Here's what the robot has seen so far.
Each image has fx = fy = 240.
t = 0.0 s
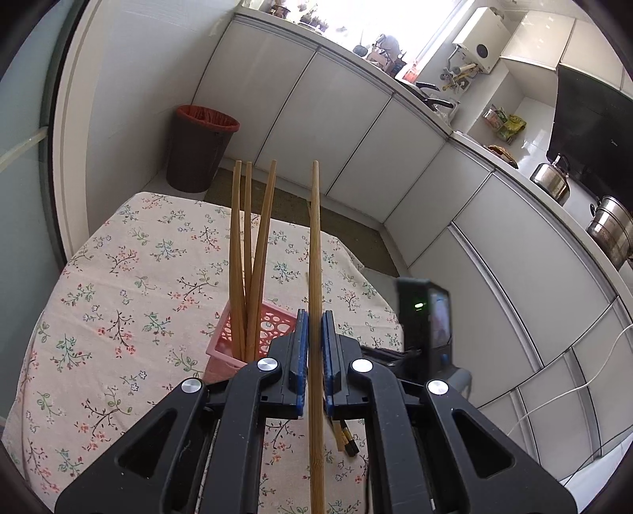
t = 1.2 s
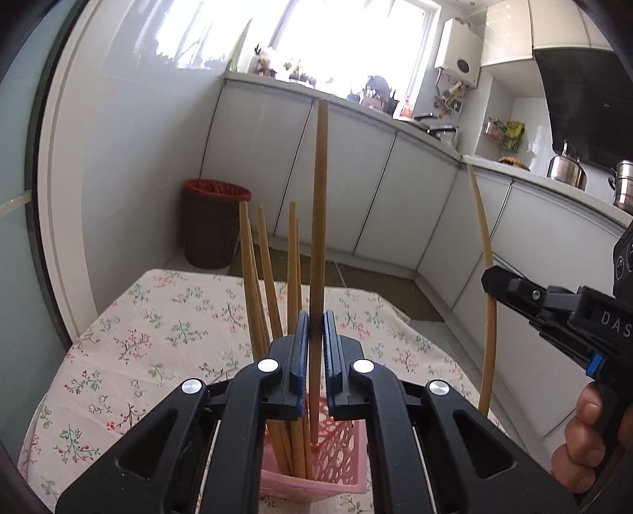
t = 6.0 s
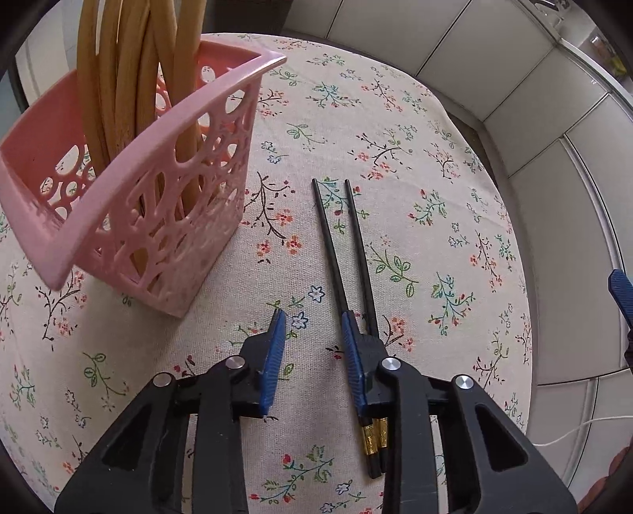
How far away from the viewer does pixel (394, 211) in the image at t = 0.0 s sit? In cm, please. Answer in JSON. {"answer_cm": 135.4}
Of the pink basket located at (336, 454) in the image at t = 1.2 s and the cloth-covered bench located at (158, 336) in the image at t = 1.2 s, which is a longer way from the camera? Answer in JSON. {"answer": "cloth-covered bench"}
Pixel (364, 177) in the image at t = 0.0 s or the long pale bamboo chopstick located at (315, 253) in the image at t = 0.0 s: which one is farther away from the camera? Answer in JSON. {"answer": "pixel (364, 177) in the image at t = 0.0 s"}
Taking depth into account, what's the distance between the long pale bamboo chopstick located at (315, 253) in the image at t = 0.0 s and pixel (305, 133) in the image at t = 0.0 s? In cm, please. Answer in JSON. {"answer_cm": 103.4}
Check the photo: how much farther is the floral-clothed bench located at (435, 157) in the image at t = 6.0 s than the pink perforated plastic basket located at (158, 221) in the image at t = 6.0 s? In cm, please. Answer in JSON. {"answer_cm": 17.2}
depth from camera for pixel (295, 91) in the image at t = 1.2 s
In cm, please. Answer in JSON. {"answer_cm": 83.5}
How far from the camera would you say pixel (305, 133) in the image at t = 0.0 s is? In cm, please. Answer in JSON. {"answer_cm": 100.6}
